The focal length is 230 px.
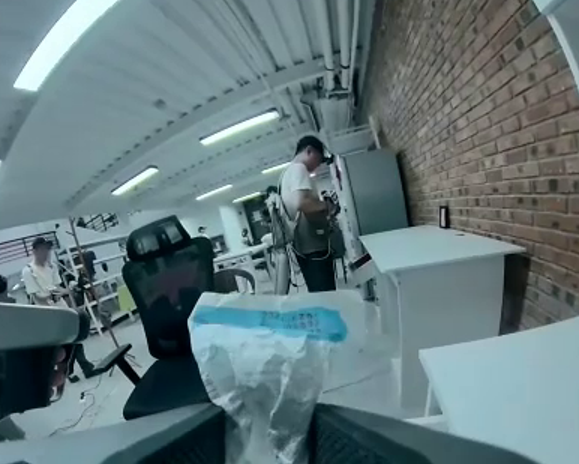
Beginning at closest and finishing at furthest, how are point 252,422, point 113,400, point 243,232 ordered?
1. point 252,422
2. point 113,400
3. point 243,232

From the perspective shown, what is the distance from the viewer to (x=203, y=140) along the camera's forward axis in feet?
10.596

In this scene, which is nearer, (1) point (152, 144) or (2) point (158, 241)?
(2) point (158, 241)

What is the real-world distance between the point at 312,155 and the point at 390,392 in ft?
5.141

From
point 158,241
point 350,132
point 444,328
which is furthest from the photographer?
point 350,132

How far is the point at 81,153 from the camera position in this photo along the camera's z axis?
2.644m

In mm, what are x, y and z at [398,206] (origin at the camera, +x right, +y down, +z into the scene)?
(1062, -280, 2197)

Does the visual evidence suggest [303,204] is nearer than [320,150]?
Yes

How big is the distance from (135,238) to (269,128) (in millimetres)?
3654

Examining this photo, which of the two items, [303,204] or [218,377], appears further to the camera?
[303,204]

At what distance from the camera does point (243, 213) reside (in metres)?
4.379

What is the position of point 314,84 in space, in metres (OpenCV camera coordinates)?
(0.387, -2.184, 3.256)

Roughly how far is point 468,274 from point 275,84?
301.5 centimetres

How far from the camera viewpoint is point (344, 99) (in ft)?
10.375

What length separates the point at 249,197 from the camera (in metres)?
4.427

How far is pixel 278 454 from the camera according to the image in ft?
0.220

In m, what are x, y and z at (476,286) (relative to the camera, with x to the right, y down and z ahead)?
(0.737, 0.167, 0.749)

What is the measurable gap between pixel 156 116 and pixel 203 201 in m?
1.935

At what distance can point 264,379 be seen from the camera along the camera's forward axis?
7.7 centimetres

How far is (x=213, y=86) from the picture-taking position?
2.725 meters

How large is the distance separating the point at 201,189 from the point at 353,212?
326.1 cm

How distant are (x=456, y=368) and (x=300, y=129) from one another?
4742 mm

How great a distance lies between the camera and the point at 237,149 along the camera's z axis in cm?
446.6
